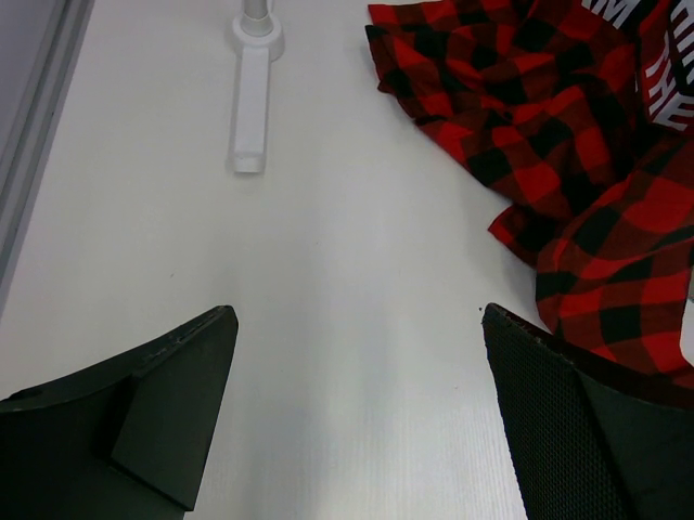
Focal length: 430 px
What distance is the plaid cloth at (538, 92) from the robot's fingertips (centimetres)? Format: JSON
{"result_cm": 44.9}

